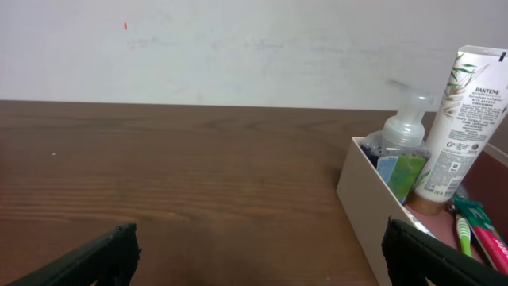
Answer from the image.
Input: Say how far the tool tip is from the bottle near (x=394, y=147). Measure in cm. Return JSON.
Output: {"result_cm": 25.1}
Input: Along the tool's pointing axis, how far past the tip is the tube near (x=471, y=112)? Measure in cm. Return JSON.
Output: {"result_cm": 19.2}
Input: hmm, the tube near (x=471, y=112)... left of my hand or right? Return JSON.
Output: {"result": "right"}
